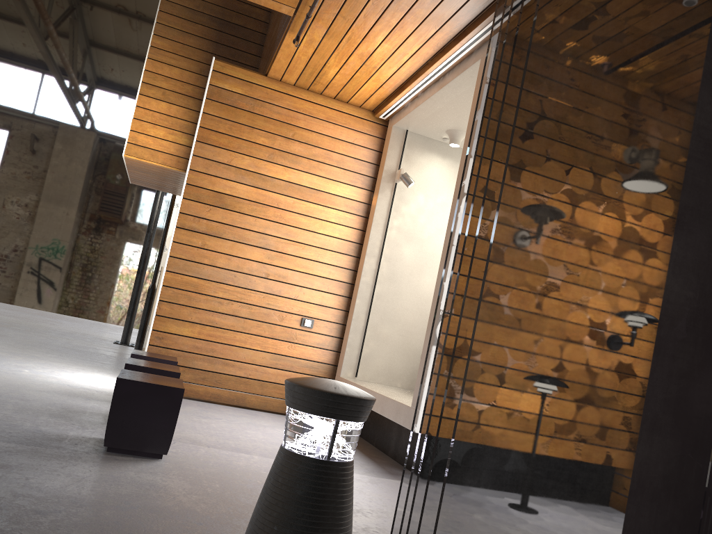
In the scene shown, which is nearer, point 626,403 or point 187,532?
point 626,403

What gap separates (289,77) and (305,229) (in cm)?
139

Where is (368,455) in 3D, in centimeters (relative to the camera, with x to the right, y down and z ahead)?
(10, 119, 466)

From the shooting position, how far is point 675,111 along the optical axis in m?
1.55

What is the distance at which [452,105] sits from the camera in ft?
17.0

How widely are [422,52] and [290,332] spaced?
270 centimetres

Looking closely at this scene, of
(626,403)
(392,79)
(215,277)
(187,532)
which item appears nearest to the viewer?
(626,403)

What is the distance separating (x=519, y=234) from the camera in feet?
4.65

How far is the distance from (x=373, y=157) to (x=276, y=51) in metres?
1.38

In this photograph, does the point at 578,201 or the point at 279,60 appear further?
the point at 279,60

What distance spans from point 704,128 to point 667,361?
1.99 ft

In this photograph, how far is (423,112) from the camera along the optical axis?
5.46 metres

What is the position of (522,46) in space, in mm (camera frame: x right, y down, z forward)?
(408, -615, 1510)

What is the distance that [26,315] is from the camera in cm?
1206

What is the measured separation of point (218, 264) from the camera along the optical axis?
18.4 feet

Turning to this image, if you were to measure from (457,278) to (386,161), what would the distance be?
456 cm

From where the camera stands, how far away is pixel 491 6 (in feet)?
12.8

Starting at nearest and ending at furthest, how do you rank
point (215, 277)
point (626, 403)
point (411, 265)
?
point (626, 403) < point (215, 277) < point (411, 265)

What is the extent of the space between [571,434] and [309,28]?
4.08 m

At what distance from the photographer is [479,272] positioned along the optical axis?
1.47 m

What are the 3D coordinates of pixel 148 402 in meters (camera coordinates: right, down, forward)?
(-1.07, 0.54, 3.18)

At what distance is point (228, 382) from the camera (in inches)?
222

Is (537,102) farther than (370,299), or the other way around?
(370,299)
